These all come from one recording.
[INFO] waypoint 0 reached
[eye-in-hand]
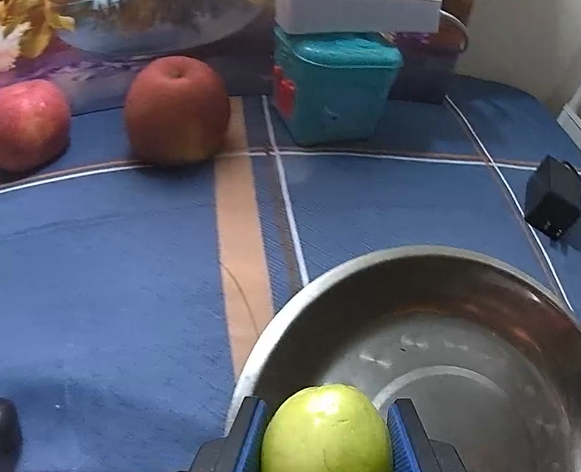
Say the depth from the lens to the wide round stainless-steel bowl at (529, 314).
203 mm

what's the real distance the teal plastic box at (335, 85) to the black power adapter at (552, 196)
181 mm

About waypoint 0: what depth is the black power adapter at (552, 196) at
254 mm

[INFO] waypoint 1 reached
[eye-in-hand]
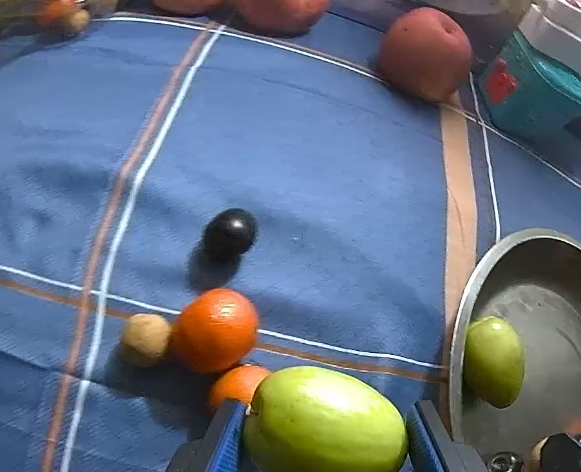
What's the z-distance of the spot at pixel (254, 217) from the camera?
197 mm

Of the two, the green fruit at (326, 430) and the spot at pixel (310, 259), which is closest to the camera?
the green fruit at (326, 430)

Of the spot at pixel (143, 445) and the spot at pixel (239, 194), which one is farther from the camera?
the spot at pixel (239, 194)

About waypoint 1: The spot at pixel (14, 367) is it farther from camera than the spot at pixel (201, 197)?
no

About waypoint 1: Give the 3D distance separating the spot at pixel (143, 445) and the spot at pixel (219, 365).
55 mm

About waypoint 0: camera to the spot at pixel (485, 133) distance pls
354 mm

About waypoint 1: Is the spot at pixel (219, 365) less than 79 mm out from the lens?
no

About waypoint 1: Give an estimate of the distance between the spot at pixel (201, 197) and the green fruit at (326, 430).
154 mm

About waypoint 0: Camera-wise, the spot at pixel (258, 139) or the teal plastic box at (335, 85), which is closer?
the teal plastic box at (335, 85)

